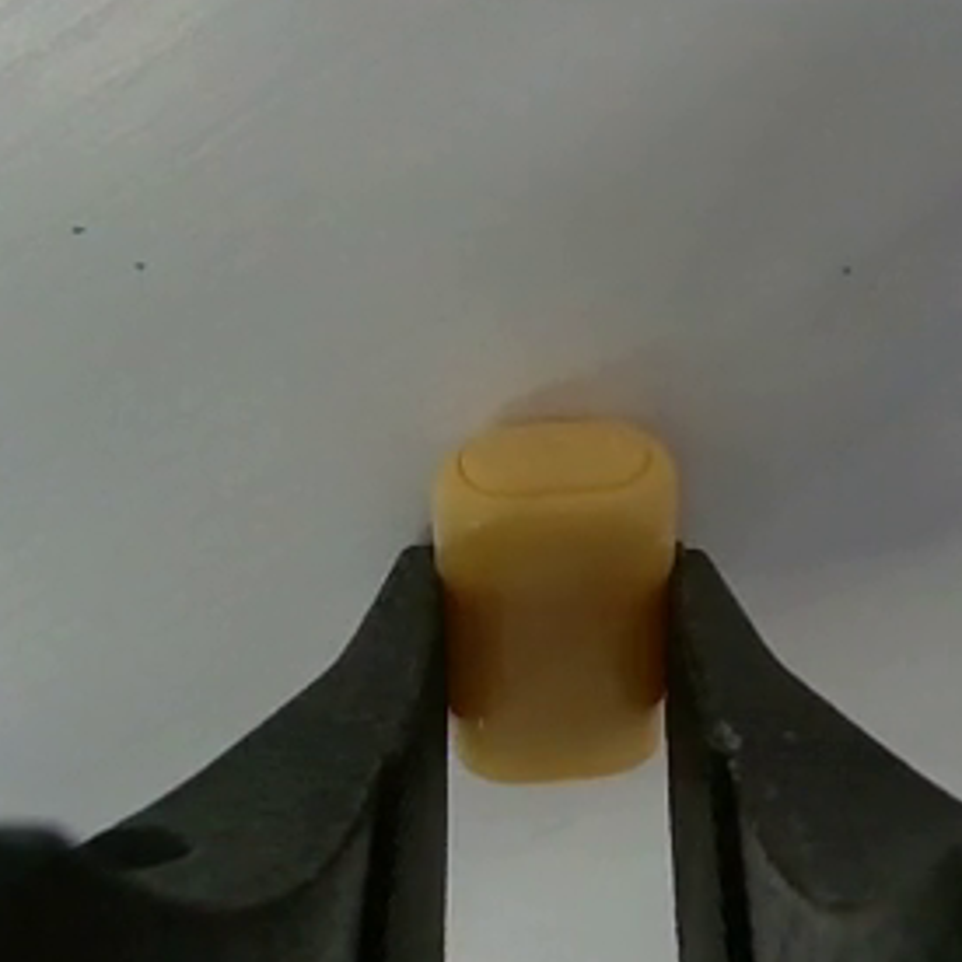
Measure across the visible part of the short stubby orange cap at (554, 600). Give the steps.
Real size ~ 3.7 cm
Edge pixels: (554, 418), (554, 781)
Size in the image = 781 - 418 = 363 px
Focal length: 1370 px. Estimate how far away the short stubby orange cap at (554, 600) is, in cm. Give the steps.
Distance from the camera = focal length * real size / size in the image = 1370 * 3.7 / 363 = 14.0 cm
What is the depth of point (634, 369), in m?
0.14
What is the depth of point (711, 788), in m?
0.09
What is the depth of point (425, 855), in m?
0.10
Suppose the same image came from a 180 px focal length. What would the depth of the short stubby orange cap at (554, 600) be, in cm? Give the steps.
Distance from the camera = focal length * real size / size in the image = 180 * 3.7 / 363 = 1.8 cm
